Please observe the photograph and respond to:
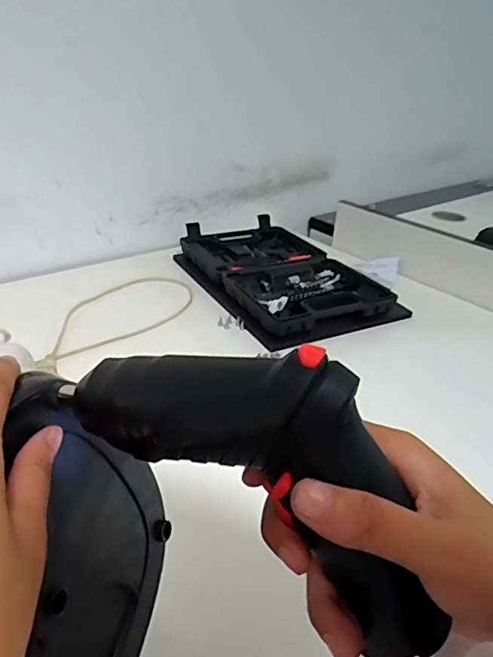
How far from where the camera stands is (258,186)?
1.01m

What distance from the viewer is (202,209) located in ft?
3.08

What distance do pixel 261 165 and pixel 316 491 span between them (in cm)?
88.7

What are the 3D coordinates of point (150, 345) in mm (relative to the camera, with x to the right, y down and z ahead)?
(-122, 21, 627)

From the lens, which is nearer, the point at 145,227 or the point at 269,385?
the point at 269,385

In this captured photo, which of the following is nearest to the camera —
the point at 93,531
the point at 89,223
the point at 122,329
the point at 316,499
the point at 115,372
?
the point at 316,499

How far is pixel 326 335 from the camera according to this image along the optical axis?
67.5 centimetres

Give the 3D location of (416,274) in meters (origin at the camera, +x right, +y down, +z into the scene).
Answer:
(0.289, -0.092, 0.843)

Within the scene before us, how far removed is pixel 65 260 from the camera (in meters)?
0.81

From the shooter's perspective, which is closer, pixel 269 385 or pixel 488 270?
pixel 269 385

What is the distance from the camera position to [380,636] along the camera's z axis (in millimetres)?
189

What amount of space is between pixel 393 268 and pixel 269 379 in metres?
0.75

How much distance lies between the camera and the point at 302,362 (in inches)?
7.11

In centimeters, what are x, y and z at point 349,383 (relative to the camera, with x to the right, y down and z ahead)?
(3.8, 2.0, 18.5)

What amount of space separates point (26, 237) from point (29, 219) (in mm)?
28

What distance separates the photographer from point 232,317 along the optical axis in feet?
2.27

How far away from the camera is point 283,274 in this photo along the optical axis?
772mm

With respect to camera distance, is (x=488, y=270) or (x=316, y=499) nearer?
(x=316, y=499)

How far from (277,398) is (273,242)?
772 mm

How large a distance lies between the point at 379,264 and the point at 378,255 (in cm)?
1.8

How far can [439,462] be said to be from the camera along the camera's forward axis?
199 millimetres

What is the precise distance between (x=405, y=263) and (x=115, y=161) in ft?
1.70

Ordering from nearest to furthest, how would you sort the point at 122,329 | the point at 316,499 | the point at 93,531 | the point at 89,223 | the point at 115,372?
1. the point at 316,499
2. the point at 115,372
3. the point at 93,531
4. the point at 122,329
5. the point at 89,223
